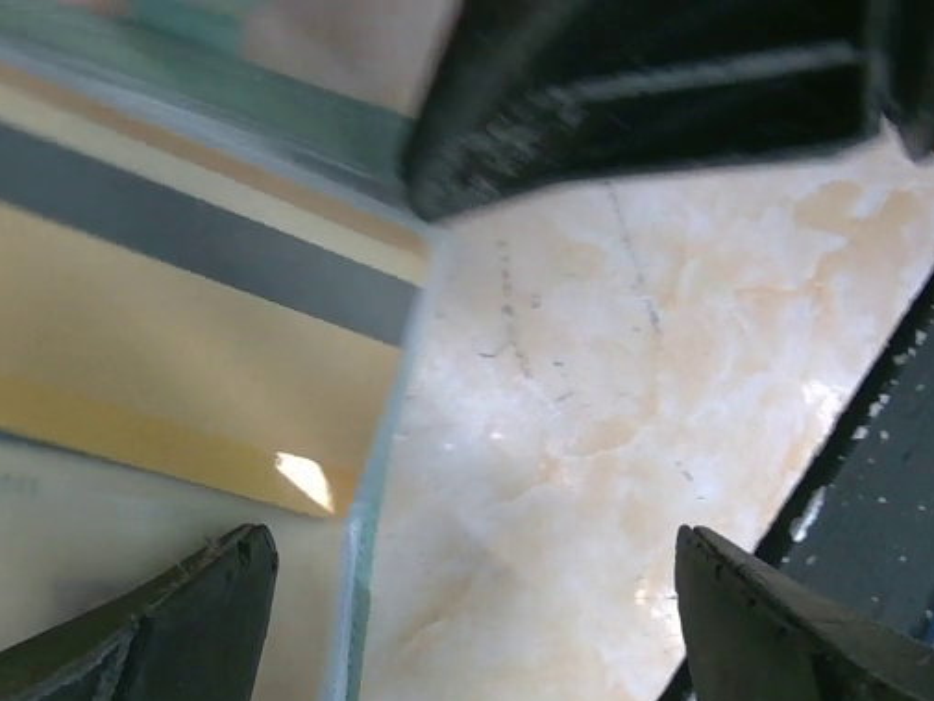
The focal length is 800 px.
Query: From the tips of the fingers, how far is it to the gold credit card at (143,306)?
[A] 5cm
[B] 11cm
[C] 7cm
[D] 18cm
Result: [C]
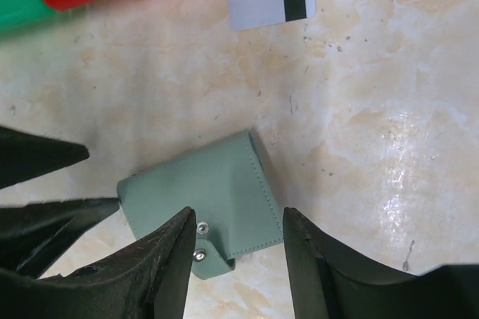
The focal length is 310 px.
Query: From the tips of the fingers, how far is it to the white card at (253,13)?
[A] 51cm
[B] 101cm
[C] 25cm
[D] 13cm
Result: [D]
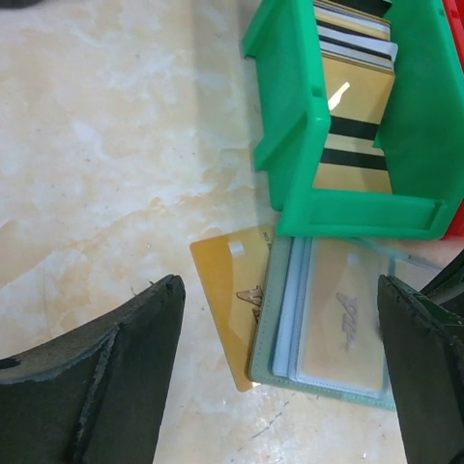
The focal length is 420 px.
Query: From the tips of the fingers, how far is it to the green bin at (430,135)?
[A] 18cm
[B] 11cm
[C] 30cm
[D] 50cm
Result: [A]
